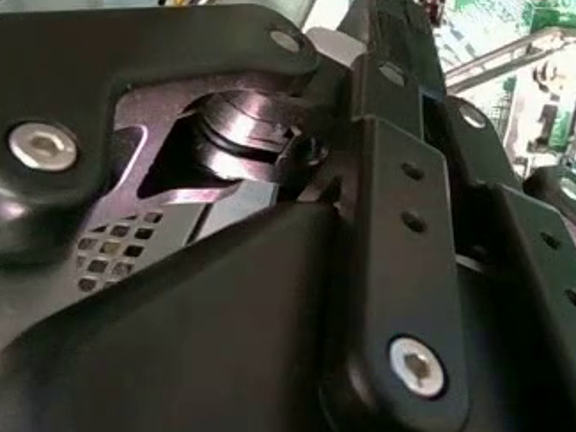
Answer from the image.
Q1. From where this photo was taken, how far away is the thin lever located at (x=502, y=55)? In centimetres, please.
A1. 18.6 centimetres

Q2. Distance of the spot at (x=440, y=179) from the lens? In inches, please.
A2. 4.0 inches

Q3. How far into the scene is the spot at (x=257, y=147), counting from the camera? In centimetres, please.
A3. 12.0 centimetres

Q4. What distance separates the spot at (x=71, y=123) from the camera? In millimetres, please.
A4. 80 millimetres

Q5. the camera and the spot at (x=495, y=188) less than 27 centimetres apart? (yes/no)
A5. yes

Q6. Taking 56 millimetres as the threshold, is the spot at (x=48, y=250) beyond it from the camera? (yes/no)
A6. yes

